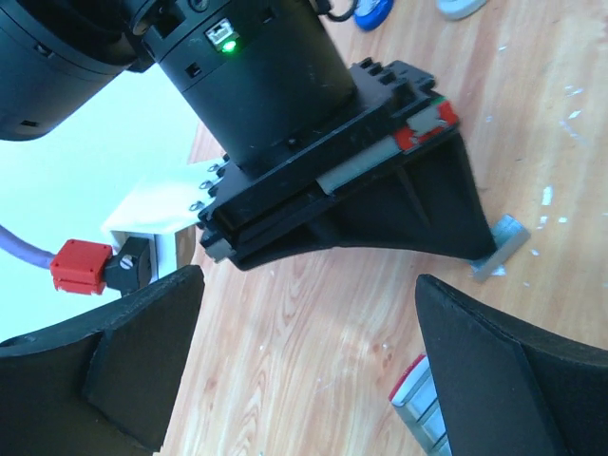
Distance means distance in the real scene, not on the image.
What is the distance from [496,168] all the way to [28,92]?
0.20m

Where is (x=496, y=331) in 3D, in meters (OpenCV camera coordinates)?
(0.044, 0.023, 0.087)

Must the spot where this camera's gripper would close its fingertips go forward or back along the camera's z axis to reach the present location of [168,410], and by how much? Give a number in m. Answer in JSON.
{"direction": "back", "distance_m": 0.033}

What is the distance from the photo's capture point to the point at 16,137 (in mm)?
142

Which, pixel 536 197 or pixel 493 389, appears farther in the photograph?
pixel 536 197

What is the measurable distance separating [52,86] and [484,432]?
168 millimetres

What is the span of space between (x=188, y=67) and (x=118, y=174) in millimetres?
450

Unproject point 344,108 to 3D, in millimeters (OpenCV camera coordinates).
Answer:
(12, -42, 126)

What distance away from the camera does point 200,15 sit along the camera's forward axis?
104 mm

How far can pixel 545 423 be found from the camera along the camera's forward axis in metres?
0.07

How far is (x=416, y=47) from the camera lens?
9.73 inches

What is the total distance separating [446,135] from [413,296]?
118mm

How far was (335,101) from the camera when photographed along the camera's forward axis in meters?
0.12

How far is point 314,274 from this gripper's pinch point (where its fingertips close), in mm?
136

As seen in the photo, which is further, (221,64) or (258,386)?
(258,386)

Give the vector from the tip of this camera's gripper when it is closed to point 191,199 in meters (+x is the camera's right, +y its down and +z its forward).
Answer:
(-0.047, -0.031, 0.000)

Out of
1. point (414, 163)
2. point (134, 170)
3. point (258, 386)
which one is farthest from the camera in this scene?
point (134, 170)

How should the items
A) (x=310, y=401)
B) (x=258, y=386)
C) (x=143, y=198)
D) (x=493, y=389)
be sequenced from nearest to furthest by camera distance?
(x=493, y=389) → (x=143, y=198) → (x=310, y=401) → (x=258, y=386)

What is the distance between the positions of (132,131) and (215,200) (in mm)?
446

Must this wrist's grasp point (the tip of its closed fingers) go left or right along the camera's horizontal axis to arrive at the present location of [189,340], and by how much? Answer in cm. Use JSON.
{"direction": "left", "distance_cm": 4.3}

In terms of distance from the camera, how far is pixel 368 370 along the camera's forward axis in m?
0.23

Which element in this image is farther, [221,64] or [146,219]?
[146,219]

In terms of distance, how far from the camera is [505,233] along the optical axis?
0.17m

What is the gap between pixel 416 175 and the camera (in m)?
0.15

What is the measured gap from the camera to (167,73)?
12.1cm

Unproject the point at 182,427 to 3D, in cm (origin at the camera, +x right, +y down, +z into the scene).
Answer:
(-14.1, 21.7, 40.7)

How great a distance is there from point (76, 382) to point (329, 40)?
0.12m
